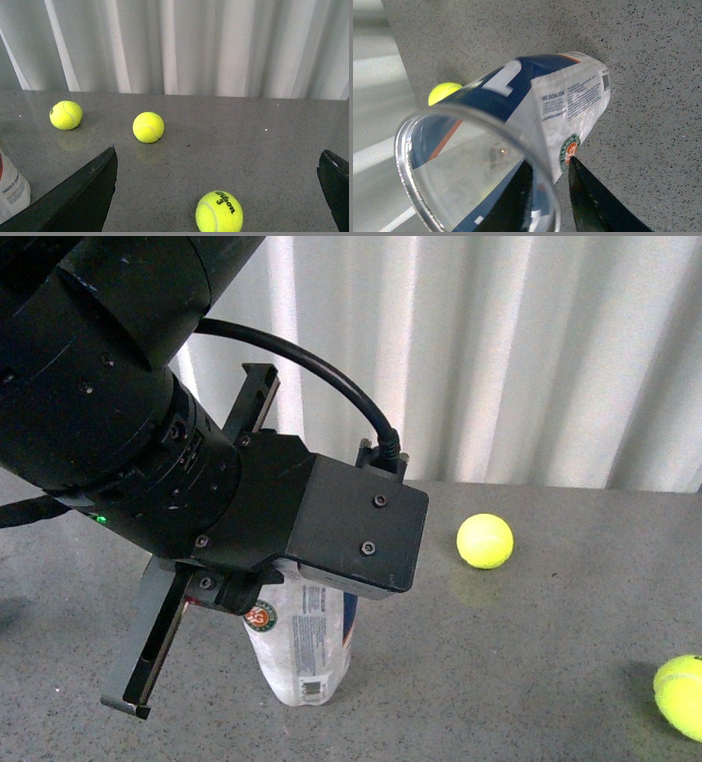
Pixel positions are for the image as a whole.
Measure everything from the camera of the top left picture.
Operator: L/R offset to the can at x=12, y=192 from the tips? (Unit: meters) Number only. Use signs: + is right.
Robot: -0.268
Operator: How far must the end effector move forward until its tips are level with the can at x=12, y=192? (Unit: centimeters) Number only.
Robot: 15.4
